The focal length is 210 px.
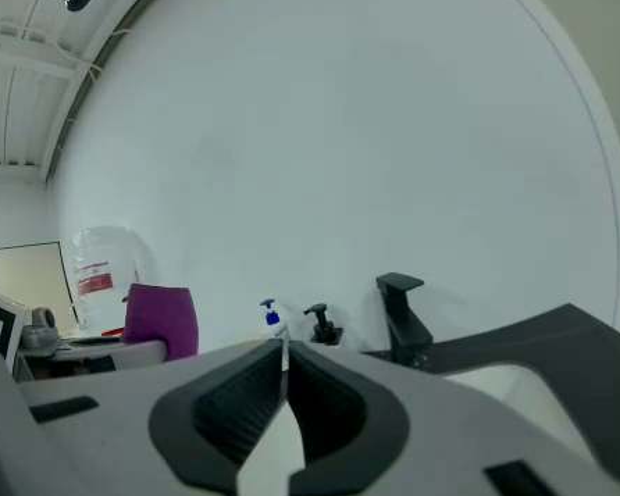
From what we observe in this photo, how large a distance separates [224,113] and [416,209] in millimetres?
565

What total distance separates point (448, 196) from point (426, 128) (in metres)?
0.14

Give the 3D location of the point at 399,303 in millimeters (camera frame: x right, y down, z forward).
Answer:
(163, 101, 368)

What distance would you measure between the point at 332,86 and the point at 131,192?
2.968 feet

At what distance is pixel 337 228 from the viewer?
1.501 ft

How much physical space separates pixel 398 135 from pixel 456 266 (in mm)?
287

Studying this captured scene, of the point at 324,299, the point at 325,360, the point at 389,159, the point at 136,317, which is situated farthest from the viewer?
the point at 324,299

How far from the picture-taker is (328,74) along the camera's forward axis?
40.7cm

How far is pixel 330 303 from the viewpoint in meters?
0.49

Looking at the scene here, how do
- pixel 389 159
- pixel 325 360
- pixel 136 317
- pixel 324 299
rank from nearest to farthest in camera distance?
pixel 325 360
pixel 136 317
pixel 389 159
pixel 324 299

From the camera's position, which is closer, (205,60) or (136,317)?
(136,317)

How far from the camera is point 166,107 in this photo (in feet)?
1.92

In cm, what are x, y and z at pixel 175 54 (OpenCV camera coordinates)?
(-51.7, -78.5, 54.6)

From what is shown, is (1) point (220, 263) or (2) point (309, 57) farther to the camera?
(1) point (220, 263)

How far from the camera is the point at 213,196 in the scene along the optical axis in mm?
556

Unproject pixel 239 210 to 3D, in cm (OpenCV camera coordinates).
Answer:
(-18.6, -10.0, 53.2)

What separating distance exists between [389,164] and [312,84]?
0.884ft

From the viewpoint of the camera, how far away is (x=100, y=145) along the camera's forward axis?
0.81 m

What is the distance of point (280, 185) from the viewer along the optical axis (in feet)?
1.59

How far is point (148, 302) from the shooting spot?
16.4cm

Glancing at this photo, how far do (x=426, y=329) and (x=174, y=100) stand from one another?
3.196 feet

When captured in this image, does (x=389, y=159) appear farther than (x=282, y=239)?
No

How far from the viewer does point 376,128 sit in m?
0.40
